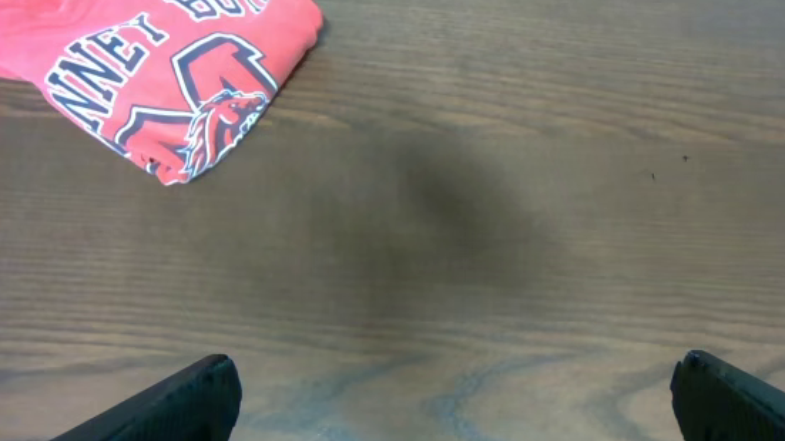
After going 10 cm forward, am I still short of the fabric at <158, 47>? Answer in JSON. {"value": true}
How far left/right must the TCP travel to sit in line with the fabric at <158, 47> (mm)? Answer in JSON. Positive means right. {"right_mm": -218}
